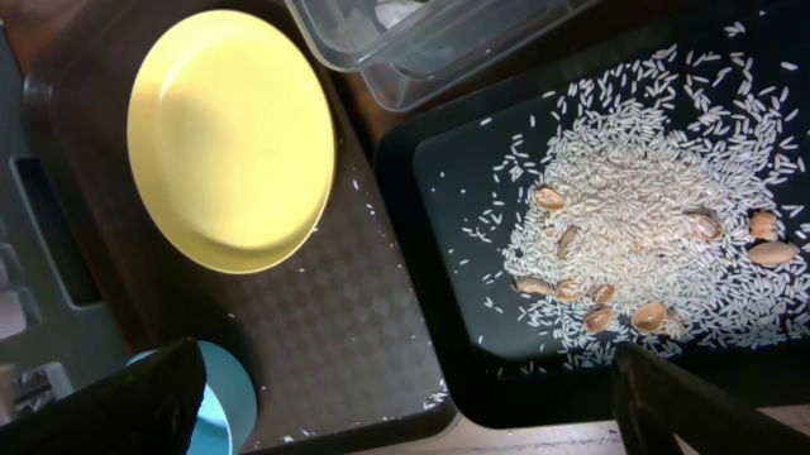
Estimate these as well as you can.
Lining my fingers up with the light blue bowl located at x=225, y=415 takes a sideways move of five inches left.
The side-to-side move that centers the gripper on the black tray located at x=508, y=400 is three inches right.
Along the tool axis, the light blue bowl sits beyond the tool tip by six inches.
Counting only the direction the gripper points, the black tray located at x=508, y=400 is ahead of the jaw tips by five inches.
